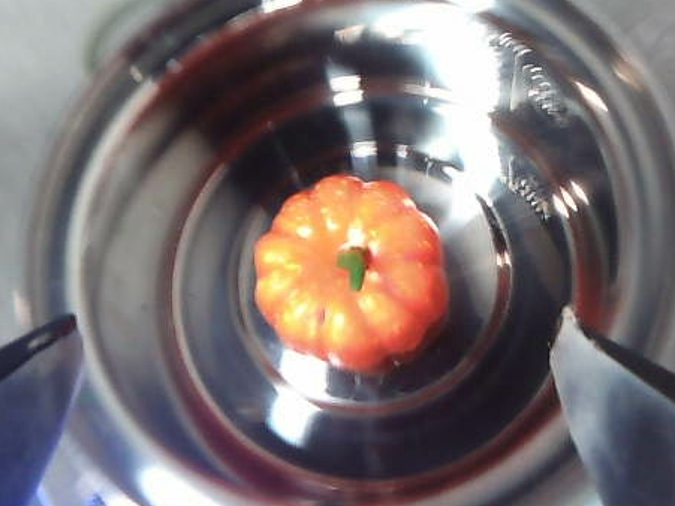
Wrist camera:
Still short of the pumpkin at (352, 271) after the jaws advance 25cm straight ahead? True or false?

false

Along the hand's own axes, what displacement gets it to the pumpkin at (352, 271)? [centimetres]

1.3cm right / 4.5cm down / 11.6cm forward

